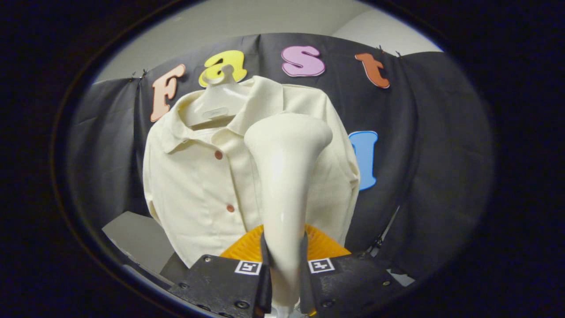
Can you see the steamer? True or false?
True
